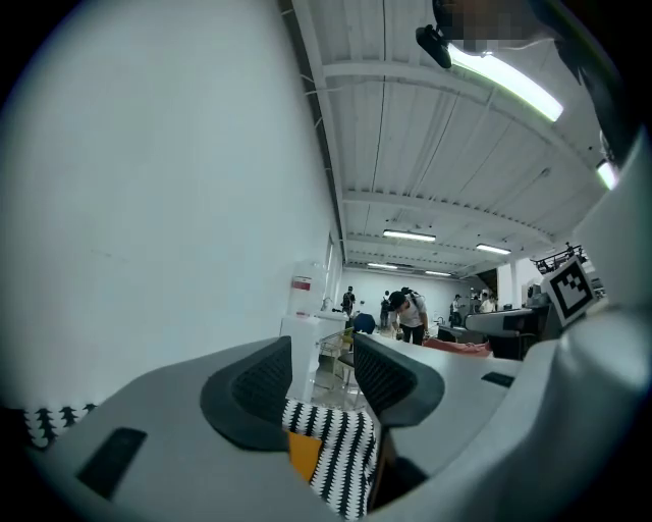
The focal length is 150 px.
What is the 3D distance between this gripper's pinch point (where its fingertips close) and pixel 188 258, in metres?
0.509

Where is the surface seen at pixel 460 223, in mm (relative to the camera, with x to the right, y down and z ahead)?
(2745, -760, 2423)

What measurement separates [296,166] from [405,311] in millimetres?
2124

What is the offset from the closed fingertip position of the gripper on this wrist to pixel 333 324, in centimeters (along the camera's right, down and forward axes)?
(14.2, 86.5, 203.7)

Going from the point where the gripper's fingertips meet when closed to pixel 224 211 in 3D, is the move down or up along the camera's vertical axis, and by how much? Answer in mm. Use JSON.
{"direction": "up", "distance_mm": 244}

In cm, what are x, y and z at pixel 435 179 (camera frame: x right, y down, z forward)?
(158.7, -116.1, 174.4)

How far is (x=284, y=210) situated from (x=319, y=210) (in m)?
0.959

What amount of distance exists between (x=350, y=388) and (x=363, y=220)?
3007 millimetres

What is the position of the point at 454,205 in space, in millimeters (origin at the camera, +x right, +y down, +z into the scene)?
(2240, -962, 2066)

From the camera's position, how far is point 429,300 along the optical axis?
3.917m

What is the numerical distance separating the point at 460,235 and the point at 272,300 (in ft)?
13.104

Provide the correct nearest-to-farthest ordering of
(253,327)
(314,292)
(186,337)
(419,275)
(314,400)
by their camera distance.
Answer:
1. (186,337)
2. (253,327)
3. (314,292)
4. (314,400)
5. (419,275)

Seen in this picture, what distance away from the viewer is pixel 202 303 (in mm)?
442

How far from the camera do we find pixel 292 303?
3.686 feet

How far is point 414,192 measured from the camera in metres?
2.102

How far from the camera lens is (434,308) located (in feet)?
12.659

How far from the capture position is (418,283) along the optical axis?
4036 millimetres

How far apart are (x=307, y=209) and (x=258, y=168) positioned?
0.800 meters

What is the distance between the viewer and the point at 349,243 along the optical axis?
12.622ft

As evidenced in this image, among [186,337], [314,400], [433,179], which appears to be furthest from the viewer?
[433,179]

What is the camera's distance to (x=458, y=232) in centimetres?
272.5

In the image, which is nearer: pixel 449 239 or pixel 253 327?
pixel 253 327

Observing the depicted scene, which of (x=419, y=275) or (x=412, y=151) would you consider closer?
(x=412, y=151)

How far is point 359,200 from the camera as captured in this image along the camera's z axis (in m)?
2.340

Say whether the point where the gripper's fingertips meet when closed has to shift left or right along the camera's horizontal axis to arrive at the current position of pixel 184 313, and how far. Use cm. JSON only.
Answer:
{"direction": "left", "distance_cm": 44.0}

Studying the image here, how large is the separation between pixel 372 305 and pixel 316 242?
2.783m

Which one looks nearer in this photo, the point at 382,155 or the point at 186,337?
the point at 186,337
